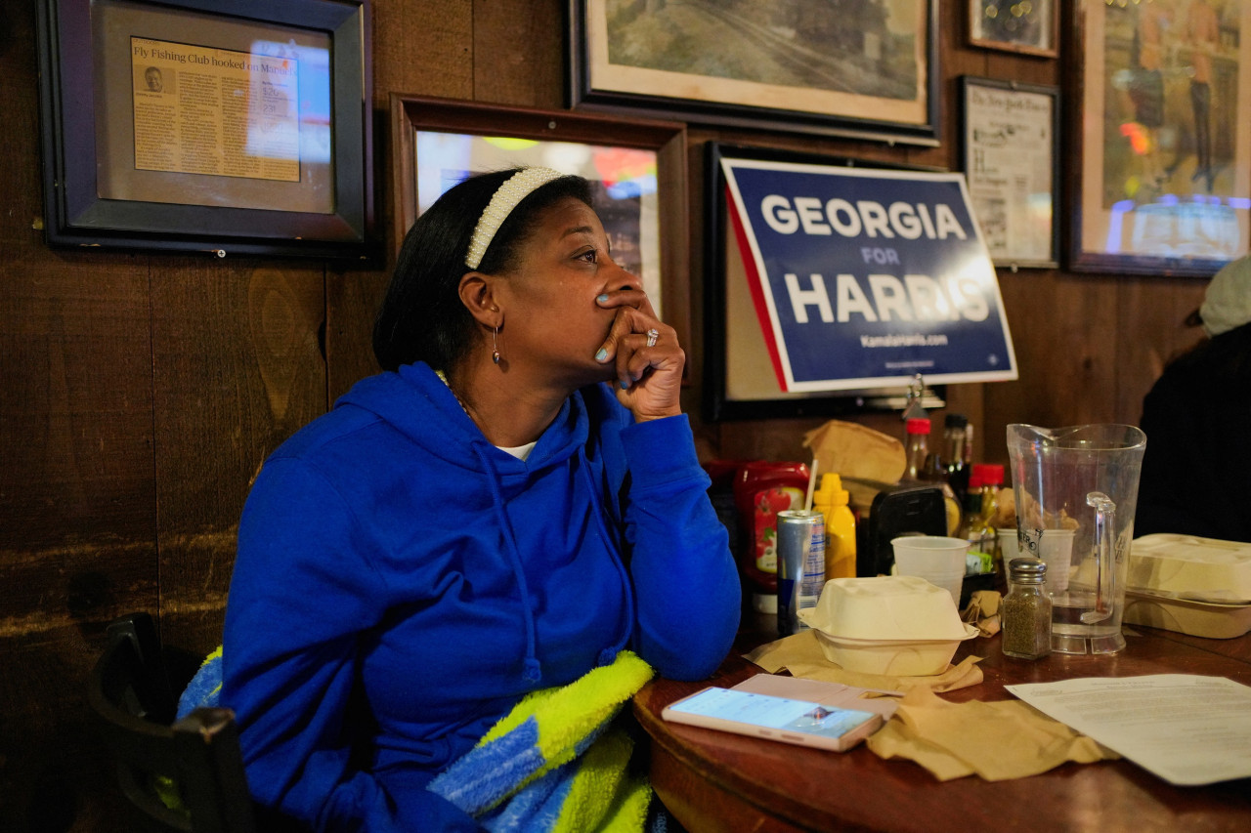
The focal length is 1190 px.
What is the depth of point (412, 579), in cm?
100.0
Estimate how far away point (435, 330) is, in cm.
113.8
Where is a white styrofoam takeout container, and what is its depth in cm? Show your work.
Location: (887, 626)
Opposite edges: (799, 614), (974, 636)
Size in pixels = √((974 − 799)² + (636 − 614)²) = 176 px
Physical size ≈ 14.9 cm
Distance from the camera = focal length × physical size ÷ size in pixels = 1190 × 14.9 ÷ 176 = 100.7 cm
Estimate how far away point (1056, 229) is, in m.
1.768
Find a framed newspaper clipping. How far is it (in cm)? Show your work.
Location: (1013, 168)
Opposite edges: (1002, 83), (1027, 266)
Size in pixels = √((1027 − 1002)² + (266 − 83)²) = 185 px
Physical size ≈ 26.8 cm
Distance from the camera = focal length × physical size ÷ size in pixels = 1190 × 26.8 ÷ 185 = 172.4 cm
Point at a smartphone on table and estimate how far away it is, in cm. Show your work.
Location: (773, 717)
Opposite edges: (666, 707), (876, 729)
Size in pixels = √((876 − 666)² + (729 − 707)²) = 211 px
Physical size ≈ 16.2 cm
Distance from the camera = focal length × physical size ÷ size in pixels = 1190 × 16.2 ÷ 211 = 91.4 cm
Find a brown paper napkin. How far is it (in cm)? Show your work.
Location: (981, 739)
Opposite edges: (874, 734), (1116, 754)
Size in pixels = √((1116 − 874)² + (754 − 734)²) = 243 px
Physical size ≈ 17.7 cm
Distance from the camera = focal length × physical size ÷ size in pixels = 1190 × 17.7 ÷ 243 = 86.7 cm
